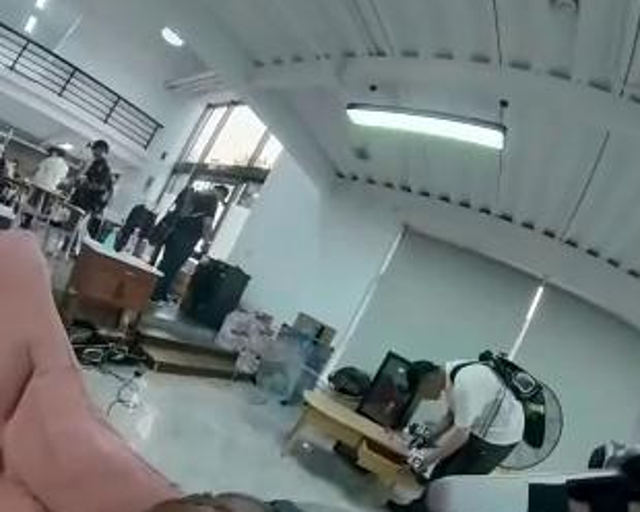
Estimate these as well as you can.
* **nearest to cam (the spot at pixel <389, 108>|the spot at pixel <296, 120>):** the spot at pixel <389, 108>
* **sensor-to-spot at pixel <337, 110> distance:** 3.11 m
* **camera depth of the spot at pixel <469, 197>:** 3.37 m
